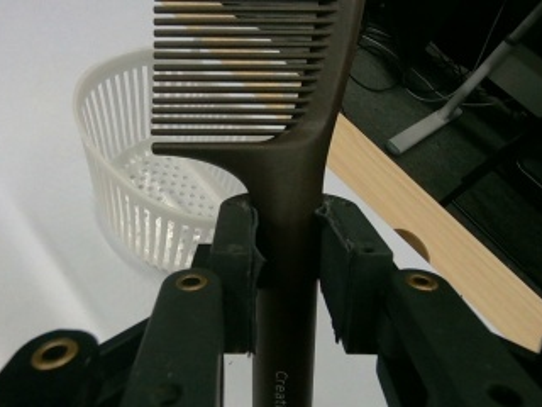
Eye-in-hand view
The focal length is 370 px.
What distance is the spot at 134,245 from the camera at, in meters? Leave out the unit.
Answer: 0.237
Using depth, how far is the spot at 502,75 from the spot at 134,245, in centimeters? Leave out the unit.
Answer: 147.3
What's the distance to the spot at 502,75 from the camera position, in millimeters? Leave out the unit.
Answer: 1309
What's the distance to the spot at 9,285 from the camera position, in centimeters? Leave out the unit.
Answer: 22.4
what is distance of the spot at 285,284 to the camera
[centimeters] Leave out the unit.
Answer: 8.8
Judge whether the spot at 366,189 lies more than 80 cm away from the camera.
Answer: No
